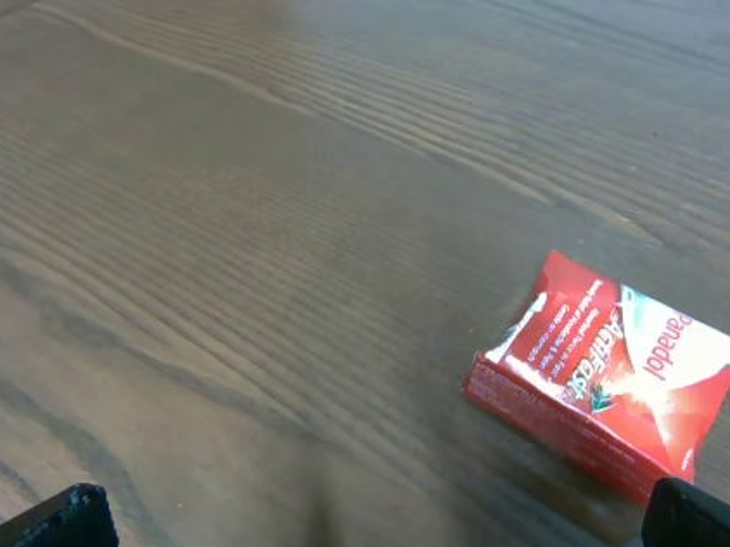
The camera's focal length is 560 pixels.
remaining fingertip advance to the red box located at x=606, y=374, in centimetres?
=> About 10.1 cm, forward only.
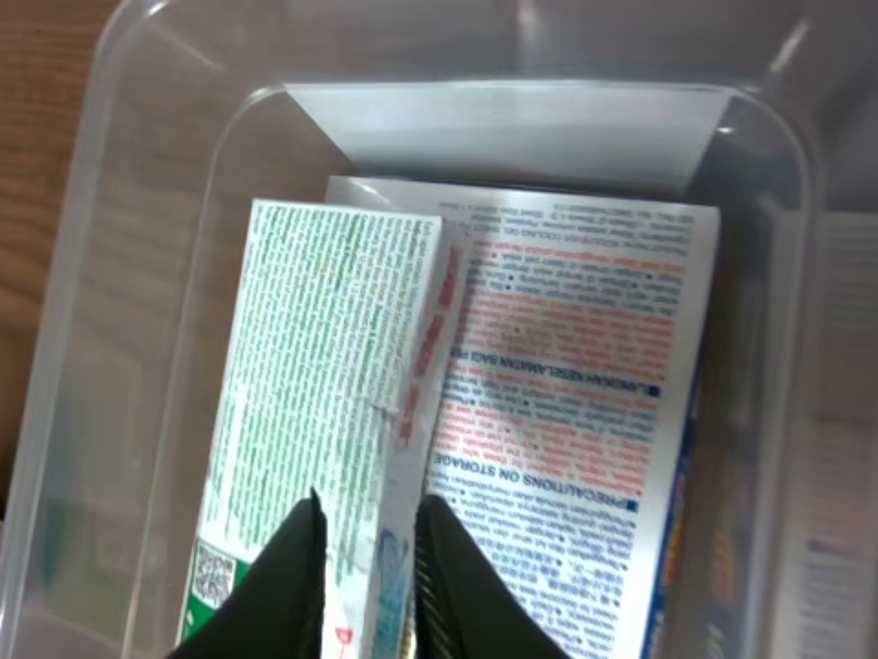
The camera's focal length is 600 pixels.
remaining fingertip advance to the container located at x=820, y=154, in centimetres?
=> About 8.5 cm, forward only.
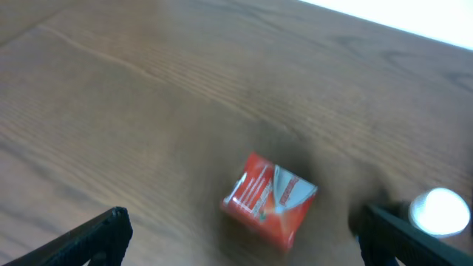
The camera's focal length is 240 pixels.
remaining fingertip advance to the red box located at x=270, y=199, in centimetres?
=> About 12.3 cm, forward only.
